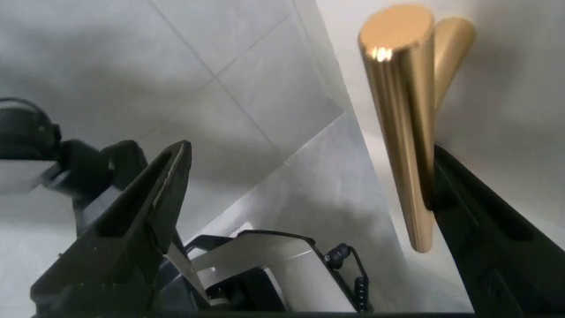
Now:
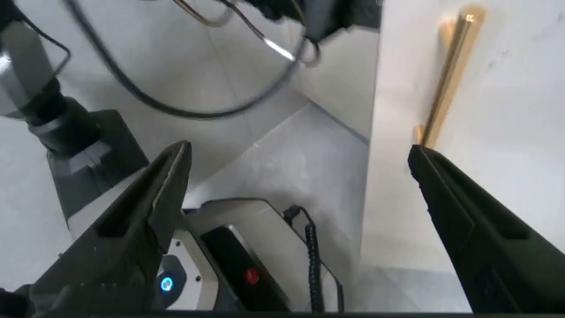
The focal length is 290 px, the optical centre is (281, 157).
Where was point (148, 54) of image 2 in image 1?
[151, 82]
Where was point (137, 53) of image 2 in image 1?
[138, 84]
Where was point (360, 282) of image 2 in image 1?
out of view
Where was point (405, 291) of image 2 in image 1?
out of view
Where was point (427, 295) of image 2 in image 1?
out of view
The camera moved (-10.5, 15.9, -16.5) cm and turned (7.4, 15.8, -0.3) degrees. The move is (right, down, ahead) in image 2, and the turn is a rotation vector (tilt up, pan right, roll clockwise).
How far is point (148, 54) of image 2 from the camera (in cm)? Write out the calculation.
In image 1: (151, 82)
Lens distortion: small
Without the rotation = (151, 82) rotated by (-7.4, -15.8, 0.3) degrees = (44, 110)
Parallax in x = 44 − 148 = -104 px
Pixels from centre = 44 − 281 = -237 px
Depth = (focal length × move right − pixels from centre × move ahead) / parallax = (290 × (-10.5) − (-237) × (-16.5)) / (-104) = (-3045 − 3910.5) / (-104) = -6955.5 / (-104) = 66.9 cm
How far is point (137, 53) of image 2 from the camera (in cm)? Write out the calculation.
In image 1: (138, 84)
Lens distortion: small
Without the rotation = (138, 84) rotated by (-7.4, -15.8, 0.3) degrees = (26, 111)
Parallax in x = 26 − 137 = -111 px
Pixels from centre = 26 − 281 = -255 px
Depth = (focal length × move right − pixels from centre × move ahead) / parallax = (290 × (-10.5) − (-255) × (-16.5)) / (-111) = (-3045 − 4207.5) / (-111) = -7252.5 / (-111) = 65.3 cm
